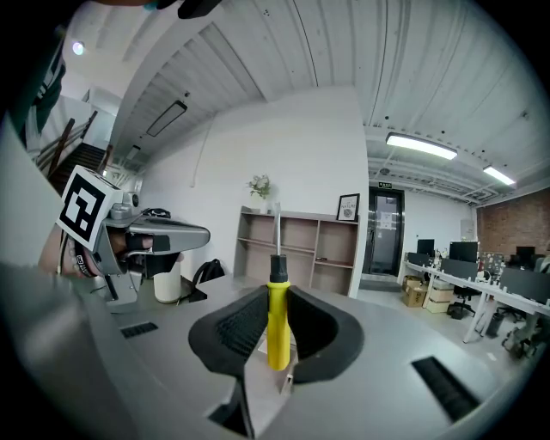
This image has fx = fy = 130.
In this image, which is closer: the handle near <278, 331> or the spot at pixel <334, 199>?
handle near <278, 331>
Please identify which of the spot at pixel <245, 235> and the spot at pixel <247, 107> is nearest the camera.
spot at pixel <245, 235>
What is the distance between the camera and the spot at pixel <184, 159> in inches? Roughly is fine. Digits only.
72
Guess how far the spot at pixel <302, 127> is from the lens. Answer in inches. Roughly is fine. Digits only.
44
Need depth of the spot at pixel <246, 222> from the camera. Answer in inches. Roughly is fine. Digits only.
45
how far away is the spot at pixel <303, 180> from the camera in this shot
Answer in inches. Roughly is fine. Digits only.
42
